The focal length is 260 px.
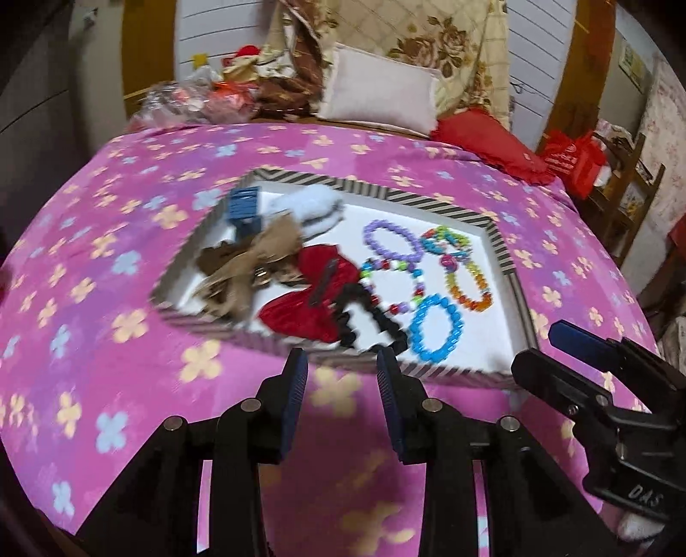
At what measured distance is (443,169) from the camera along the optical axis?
0.487 m

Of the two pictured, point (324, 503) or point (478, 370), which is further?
point (478, 370)

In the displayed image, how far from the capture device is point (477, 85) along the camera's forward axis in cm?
68.6

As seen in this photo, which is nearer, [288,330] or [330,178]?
[288,330]

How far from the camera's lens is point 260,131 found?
523 mm

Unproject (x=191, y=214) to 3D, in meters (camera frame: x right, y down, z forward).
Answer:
(-0.196, -0.094, 0.291)

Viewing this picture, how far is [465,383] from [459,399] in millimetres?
16

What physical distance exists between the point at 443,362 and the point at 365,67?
3.224 feet

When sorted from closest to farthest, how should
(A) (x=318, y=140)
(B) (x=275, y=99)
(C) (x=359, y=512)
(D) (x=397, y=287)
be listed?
(C) (x=359, y=512)
(D) (x=397, y=287)
(A) (x=318, y=140)
(B) (x=275, y=99)

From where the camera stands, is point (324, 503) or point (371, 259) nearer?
point (324, 503)

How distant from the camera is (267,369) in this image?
18.6cm

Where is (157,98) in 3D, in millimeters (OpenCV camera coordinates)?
(-553, -564, 481)

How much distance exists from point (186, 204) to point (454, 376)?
1.162ft

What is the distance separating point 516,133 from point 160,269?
1.435 m

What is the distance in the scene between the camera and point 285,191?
0.329 m

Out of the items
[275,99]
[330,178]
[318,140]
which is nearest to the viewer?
[330,178]

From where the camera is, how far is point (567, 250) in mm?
378

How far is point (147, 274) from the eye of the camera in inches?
8.83

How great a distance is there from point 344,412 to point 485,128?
0.880 m

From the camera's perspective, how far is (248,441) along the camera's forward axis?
0.061 meters

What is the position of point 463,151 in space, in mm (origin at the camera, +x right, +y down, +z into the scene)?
(303, -344, 553)

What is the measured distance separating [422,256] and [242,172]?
309 mm

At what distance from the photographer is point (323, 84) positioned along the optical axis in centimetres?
71.3
